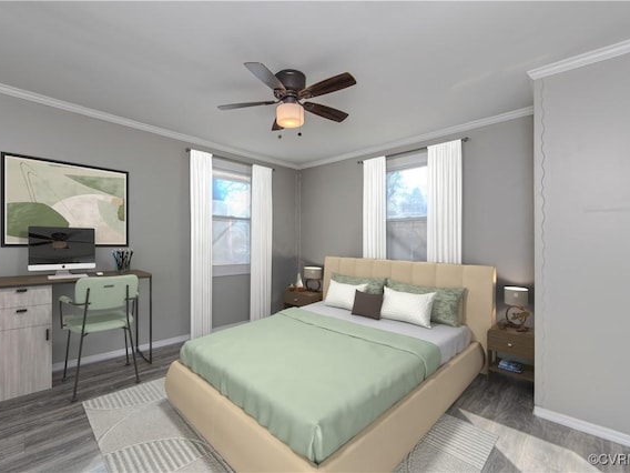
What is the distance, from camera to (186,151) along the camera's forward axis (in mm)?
3912

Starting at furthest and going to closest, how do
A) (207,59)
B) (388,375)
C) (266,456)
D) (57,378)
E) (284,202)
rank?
1. (284,202)
2. (57,378)
3. (207,59)
4. (388,375)
5. (266,456)

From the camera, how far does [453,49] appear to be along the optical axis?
2.19 m

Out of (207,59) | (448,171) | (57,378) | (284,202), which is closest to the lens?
(207,59)

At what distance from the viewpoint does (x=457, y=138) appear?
3664 millimetres

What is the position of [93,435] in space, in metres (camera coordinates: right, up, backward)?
(-1.55, -1.39, -2.01)

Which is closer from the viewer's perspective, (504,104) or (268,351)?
(268,351)

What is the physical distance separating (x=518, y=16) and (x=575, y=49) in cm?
71

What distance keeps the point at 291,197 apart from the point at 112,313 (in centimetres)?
325

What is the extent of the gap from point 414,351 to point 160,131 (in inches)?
146

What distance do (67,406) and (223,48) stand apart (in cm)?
306

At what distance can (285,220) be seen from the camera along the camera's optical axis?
5.24m

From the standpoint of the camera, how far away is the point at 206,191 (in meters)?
4.00

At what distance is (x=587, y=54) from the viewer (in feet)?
7.43

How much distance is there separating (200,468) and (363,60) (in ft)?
9.84

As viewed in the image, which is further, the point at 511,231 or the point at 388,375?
the point at 511,231

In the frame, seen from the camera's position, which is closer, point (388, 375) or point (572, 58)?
point (388, 375)

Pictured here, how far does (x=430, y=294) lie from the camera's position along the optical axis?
3.16 m

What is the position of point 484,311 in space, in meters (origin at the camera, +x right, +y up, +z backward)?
(1.75, -0.78, -3.16)

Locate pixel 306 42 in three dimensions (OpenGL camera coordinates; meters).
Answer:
(-0.06, 1.34, -2.05)

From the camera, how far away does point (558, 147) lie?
2413mm

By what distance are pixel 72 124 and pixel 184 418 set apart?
3.09m

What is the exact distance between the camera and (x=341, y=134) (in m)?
3.88
